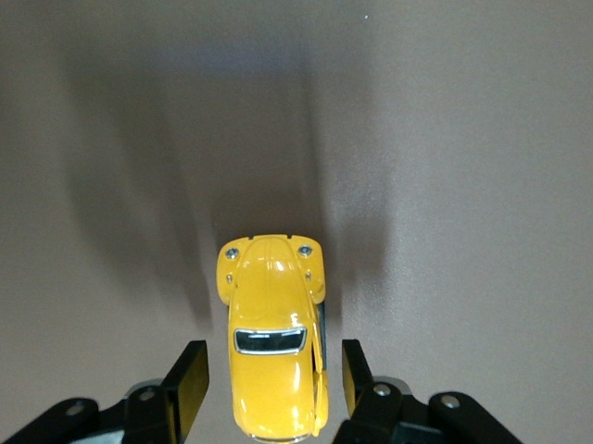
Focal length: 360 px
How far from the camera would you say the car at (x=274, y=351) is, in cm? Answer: 14.0 cm
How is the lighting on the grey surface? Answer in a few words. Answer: Dim, with soft shadows
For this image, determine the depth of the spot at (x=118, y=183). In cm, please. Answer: 16.1 cm
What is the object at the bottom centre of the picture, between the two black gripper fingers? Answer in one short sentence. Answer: It is a yellow toy car.
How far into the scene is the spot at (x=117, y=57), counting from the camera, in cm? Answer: 14.8 cm
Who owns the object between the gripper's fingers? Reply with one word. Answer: Unknown
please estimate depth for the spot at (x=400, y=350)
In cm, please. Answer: 17.7 cm
